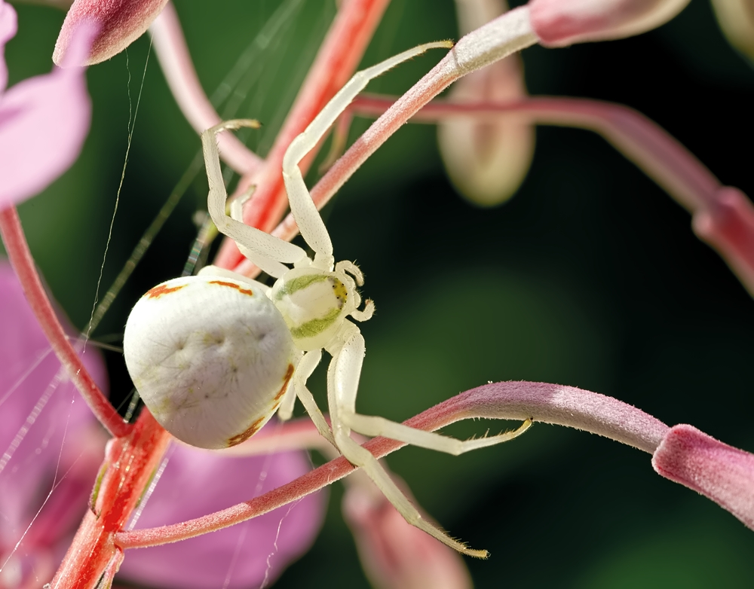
The pink hairy stem at x=436, y=419 sits 2.5 inches from the camera.
The white crab spider lies at roughly 2.6 inches from the camera.
The pink hairy stem at x=436, y=419 and the white crab spider at x=271, y=332 are 0.3 inches apart.
Between pixel x=245, y=488 and pixel x=634, y=425, the distance is 1.8 inches.
The segment joining pixel x=45, y=437 and pixel x=641, y=424 has a length of 1.9 inches.
Depth comparison of pixel x=245, y=488 and pixel x=634, y=425: the farther is pixel x=245, y=488.
